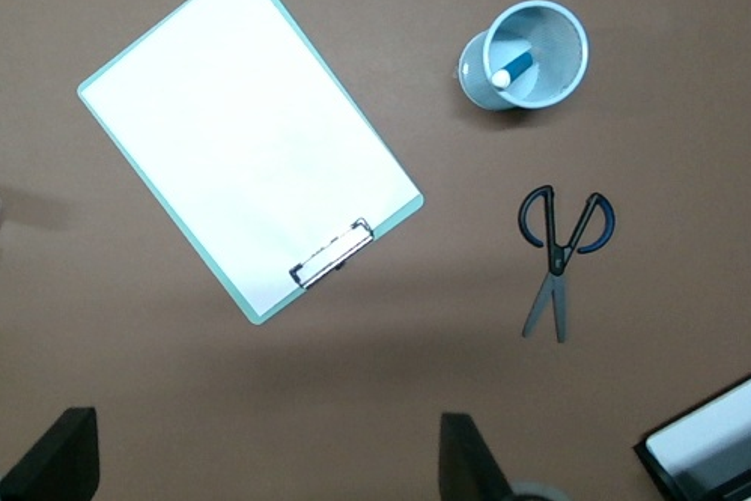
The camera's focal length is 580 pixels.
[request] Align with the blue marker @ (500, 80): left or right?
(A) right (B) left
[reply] (A) right
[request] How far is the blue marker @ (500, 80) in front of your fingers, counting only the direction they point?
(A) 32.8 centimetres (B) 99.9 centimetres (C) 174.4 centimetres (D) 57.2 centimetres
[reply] (A) 32.8 centimetres
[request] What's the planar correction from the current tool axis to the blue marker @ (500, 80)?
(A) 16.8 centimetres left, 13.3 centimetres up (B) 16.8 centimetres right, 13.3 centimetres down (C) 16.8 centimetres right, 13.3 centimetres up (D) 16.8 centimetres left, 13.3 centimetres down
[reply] (C) 16.8 centimetres right, 13.3 centimetres up
